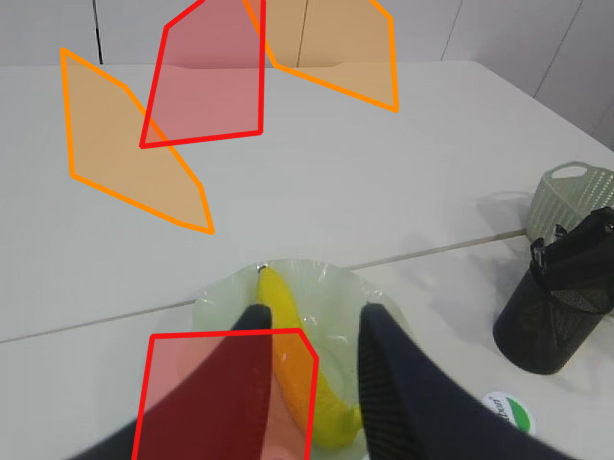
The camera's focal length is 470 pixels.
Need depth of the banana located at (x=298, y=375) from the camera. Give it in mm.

~418 millimetres

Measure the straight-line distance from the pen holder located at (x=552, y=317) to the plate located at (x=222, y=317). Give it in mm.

~320 millimetres

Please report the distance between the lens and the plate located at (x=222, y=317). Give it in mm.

~456 millimetres

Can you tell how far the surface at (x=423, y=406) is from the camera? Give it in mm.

~74 millimetres

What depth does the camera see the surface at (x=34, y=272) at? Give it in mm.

~508 millimetres

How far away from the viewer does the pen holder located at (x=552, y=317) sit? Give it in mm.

~461 millimetres

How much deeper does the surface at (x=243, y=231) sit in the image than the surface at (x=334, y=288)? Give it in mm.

~109 millimetres

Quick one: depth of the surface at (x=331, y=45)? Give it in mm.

~1057 millimetres

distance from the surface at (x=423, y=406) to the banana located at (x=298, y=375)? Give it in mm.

~363 millimetres

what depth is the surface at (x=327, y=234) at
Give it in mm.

~631 millimetres

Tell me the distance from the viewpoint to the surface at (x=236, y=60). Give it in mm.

~998 millimetres

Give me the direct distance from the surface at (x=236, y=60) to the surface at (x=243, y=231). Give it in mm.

~526 millimetres

